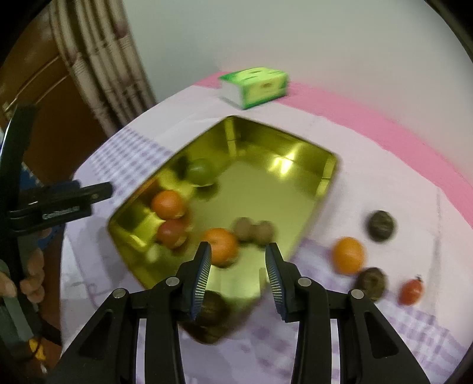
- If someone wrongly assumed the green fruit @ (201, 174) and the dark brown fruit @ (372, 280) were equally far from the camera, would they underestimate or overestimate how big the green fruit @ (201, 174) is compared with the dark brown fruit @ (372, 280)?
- Underestimate
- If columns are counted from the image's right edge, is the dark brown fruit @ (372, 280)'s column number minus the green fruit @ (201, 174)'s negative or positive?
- Negative
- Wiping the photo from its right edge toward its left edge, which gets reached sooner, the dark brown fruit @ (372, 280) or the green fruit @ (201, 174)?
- The dark brown fruit
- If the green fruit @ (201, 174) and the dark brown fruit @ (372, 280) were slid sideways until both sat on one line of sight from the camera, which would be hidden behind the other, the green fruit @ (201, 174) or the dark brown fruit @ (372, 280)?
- The green fruit
